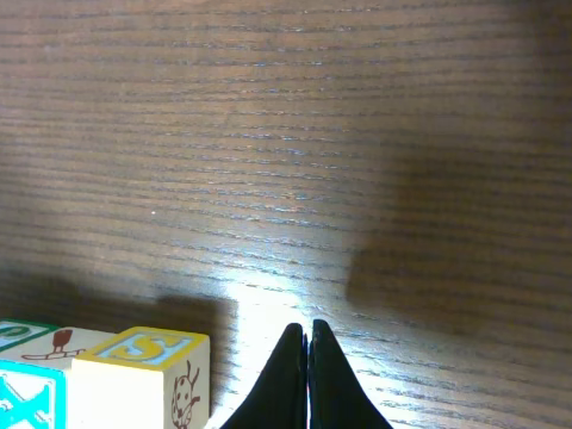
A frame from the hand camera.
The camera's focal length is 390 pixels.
If I'm looking through this camera, how far away is pixel x=206, y=120?
130 mm
If I'm looking through this camera, how far away is pixel x=180, y=36?
132 mm
If I'm looking through this camera, how far away is pixel x=436, y=45?
111 mm
